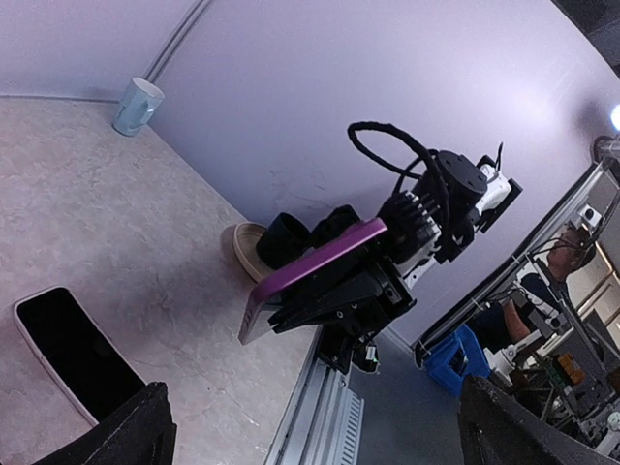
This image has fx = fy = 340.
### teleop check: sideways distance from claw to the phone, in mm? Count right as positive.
-232

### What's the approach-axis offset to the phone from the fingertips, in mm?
123

